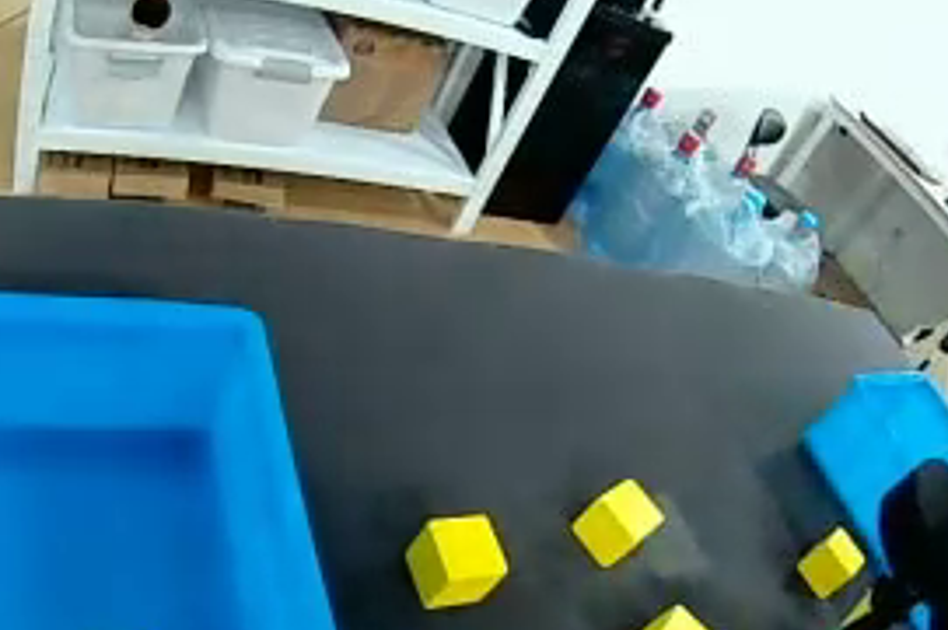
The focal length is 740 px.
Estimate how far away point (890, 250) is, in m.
2.731
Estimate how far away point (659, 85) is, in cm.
239.7
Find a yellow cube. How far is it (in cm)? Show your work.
Pixel: (456, 561)
Edge pixels: (411, 567), (501, 554)
Size in the image = sqrt((501 - 411)^2 + (567 - 554)^2) = 91 px
Physical size ≈ 4.0 cm
Depth = focal length * physical size / size in the image = 740 * 4.0 / 91 = 32.5 cm
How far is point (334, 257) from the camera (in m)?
0.455
